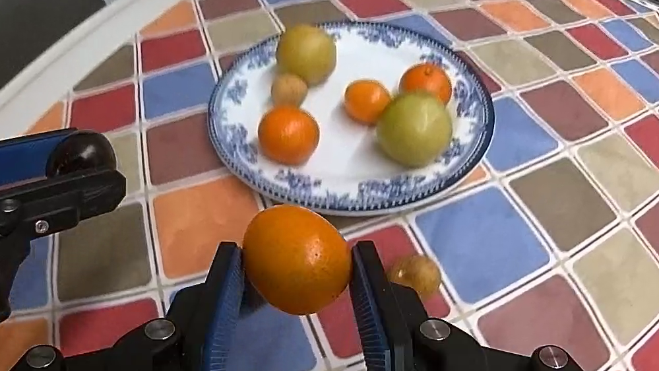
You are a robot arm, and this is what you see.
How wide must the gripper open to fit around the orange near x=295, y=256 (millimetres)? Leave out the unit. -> 33
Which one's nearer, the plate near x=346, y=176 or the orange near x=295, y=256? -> orange
